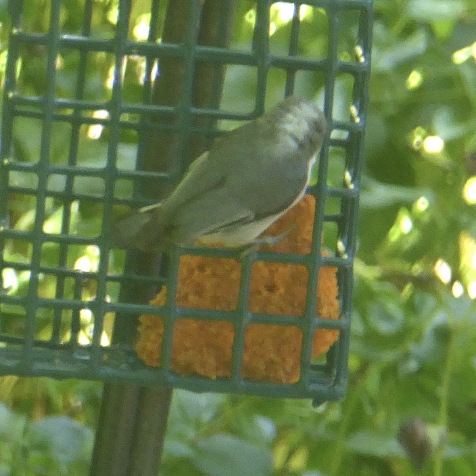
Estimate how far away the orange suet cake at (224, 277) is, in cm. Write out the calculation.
Endpoints: (139, 317), (338, 316)
Physical size ≈ 7.6 cm
Size in the image = √((338 - 139)² + (317 - 316)²) = 199 px
Focal length ≈ 8540 px
Depth = focal length × physical size / size in the image = 8540 × 7.6 / 199 = 326.2 cm
